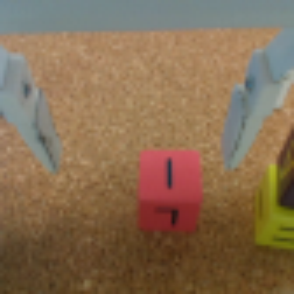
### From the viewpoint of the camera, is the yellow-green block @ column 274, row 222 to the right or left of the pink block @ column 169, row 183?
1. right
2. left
1

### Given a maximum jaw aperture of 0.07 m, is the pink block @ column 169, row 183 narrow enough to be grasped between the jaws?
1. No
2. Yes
2

